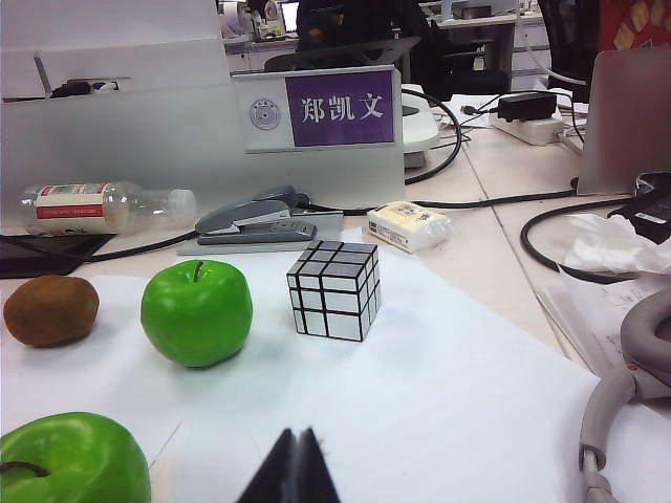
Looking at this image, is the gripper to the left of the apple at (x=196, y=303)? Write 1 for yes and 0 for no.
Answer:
0
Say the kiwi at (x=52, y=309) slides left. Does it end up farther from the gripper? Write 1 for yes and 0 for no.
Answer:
1
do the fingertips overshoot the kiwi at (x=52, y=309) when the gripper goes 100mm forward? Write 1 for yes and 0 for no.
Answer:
0
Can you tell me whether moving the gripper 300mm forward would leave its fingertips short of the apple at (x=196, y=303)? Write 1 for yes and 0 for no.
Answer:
0
